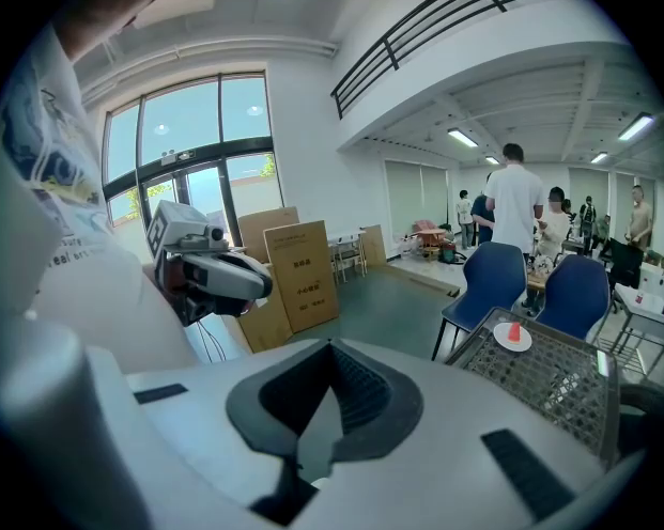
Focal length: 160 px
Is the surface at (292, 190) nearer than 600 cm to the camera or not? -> yes
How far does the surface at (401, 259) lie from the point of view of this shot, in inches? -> The depth is 151.6 in.
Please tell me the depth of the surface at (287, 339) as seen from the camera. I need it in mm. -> Looks like 1506 mm.
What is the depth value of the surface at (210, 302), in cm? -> The camera is 17.4 cm from the surface at (210, 302).
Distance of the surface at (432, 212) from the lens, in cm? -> Looks like 452.5 cm.
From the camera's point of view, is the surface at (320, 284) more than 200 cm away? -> no
